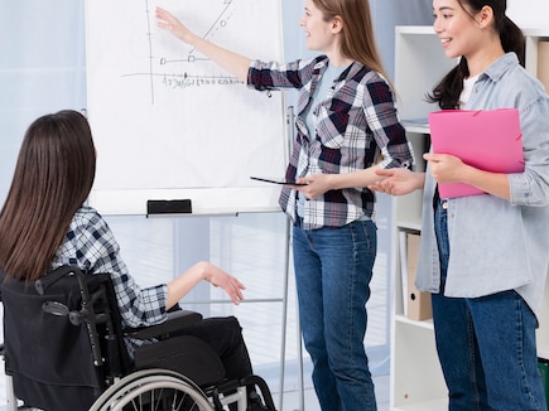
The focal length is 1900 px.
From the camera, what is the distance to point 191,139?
5.43 meters

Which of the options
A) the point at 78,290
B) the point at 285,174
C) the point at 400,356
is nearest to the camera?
the point at 78,290

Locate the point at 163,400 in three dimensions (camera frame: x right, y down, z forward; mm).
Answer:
(-247, 434, 4229)

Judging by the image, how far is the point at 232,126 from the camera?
547 centimetres

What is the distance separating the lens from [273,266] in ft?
22.4

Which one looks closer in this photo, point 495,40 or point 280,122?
point 495,40

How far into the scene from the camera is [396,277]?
634 centimetres

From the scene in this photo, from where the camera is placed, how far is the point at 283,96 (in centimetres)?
551

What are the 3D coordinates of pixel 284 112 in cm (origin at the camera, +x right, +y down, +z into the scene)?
(3, -27, 552)

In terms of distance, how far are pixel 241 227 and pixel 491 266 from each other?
8.45 ft

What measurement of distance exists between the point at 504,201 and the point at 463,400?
0.73 m

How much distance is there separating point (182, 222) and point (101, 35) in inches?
52.3

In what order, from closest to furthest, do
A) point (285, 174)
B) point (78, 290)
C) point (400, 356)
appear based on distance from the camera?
point (78, 290)
point (285, 174)
point (400, 356)

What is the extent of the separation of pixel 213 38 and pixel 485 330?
1506mm

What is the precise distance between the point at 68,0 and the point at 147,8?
68 cm

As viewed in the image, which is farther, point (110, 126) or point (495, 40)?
point (110, 126)

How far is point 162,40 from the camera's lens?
539 centimetres

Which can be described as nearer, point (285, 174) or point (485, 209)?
point (485, 209)

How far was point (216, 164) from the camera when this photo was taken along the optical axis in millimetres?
5456

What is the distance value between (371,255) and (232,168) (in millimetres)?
629

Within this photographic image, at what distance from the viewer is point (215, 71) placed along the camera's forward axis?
5.44 metres

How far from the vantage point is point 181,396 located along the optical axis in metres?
4.35

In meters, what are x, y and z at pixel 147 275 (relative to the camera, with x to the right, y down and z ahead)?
(-0.43, 0.24, 6.45)
